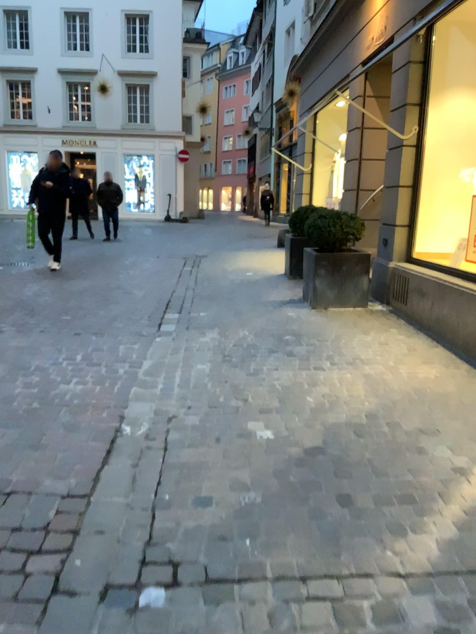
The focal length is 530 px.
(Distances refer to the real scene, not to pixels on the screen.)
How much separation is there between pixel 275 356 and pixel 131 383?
1.12 metres

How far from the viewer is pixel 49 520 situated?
1997mm

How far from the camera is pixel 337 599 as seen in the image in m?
1.63

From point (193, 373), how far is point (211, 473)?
130 centimetres

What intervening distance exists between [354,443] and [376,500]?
494 mm

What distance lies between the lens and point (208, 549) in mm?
1854

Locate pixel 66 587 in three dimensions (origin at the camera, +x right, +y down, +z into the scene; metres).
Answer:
(-0.54, 0.87, 1.67)

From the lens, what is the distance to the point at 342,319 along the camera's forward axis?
4.96 metres

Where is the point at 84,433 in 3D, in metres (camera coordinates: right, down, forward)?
(-0.78, 0.63, 2.69)

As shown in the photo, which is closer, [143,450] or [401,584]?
[401,584]

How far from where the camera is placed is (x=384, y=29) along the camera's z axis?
152 inches

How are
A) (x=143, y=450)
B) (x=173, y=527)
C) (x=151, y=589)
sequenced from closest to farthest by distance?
(x=151, y=589), (x=173, y=527), (x=143, y=450)

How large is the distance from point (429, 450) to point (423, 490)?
373 millimetres

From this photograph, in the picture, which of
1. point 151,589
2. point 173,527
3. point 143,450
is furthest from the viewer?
point 143,450

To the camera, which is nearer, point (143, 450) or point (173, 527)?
point (173, 527)

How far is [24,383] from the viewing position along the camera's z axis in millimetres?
3256

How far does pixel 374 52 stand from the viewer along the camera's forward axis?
13.4 ft

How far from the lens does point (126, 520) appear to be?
2.03 meters

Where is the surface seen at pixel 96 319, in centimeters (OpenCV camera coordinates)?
(-127, 9, 482)

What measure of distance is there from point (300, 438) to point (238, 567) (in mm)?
989

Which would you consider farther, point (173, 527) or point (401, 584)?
point (173, 527)

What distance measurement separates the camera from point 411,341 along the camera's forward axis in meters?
4.34

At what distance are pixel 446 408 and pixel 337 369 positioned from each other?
833mm
